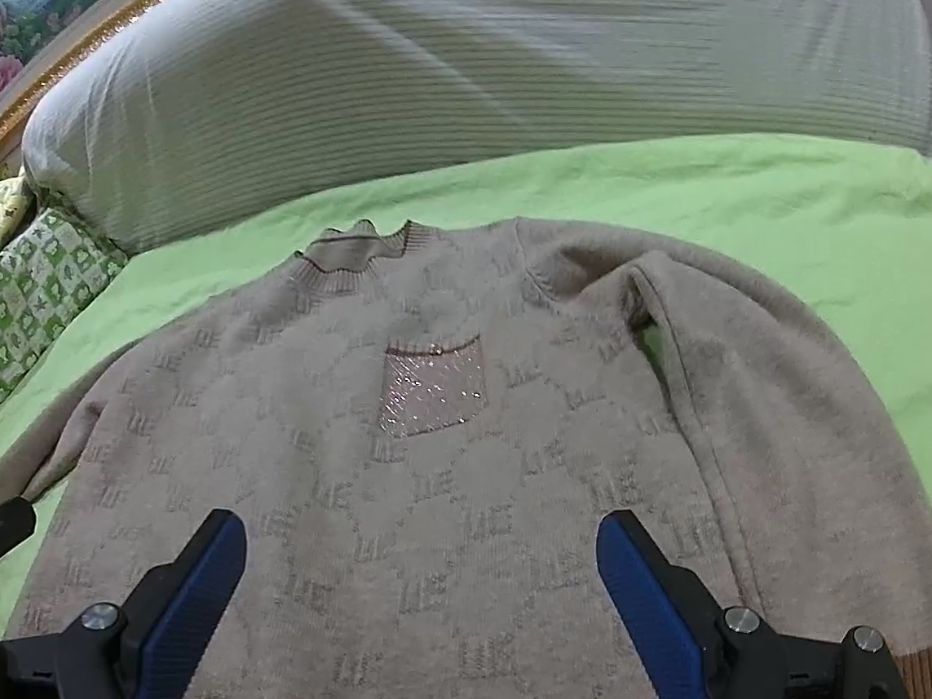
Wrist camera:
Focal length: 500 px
Give your best guess for how wide the sparkly chest pocket is. In centimeters, please. Number only.
7.3

If I'm looking through this camera, how far away is the sparkly chest pocket in centimeters? Number only.
34.1

